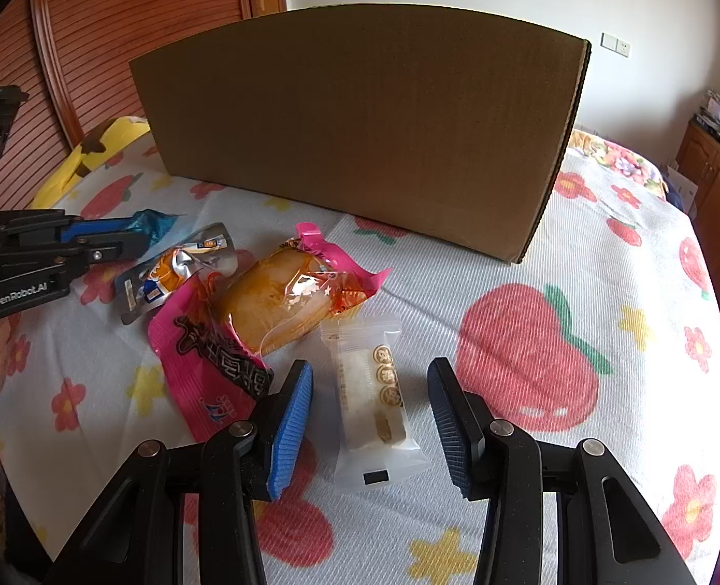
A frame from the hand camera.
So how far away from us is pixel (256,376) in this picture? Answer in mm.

The camera is 109 millimetres from pixel (256,376).

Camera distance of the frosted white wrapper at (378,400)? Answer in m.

About 0.106 metres from the camera.

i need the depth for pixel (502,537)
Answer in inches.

Estimated at 1.7 inches.

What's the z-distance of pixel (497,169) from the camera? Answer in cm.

Around 12.2 centimetres.

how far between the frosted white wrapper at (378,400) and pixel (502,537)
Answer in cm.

Best guess: 6.8 centimetres.

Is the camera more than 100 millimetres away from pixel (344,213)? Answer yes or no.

yes

